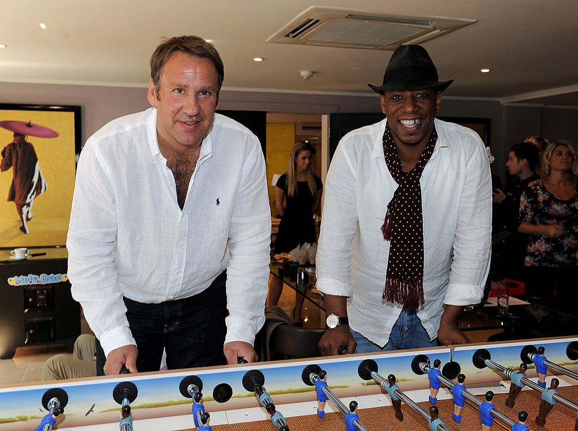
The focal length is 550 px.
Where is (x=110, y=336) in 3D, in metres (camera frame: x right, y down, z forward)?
(-0.52, 0.36, 1.60)

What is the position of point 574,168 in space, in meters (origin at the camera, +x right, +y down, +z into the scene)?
(2.08, -0.35, 3.99)

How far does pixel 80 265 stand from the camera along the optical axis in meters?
1.62

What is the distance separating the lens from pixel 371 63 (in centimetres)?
513

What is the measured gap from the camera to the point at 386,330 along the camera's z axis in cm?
199

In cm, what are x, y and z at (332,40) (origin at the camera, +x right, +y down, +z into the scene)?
(32, -131, 411)

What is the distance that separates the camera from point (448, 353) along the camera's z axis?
1464 mm

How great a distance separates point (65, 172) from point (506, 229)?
4.85 meters

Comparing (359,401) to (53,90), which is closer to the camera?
(359,401)

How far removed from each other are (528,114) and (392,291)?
7.05 m

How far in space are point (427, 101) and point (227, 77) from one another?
179 inches

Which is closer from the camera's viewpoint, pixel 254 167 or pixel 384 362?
pixel 384 362

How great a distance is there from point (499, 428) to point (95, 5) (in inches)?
126

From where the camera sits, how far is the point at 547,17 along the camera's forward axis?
3598 millimetres

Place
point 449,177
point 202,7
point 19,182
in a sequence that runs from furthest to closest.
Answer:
point 19,182
point 202,7
point 449,177

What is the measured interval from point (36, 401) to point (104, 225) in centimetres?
58

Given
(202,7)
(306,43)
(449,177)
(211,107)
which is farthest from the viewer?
(306,43)

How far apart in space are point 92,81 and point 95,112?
0.38 metres

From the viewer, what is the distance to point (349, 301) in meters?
2.16

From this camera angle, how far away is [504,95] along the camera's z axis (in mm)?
7625

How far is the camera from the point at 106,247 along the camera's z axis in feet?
5.44

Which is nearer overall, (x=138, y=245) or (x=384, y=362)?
(x=384, y=362)

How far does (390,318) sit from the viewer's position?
78.4 inches
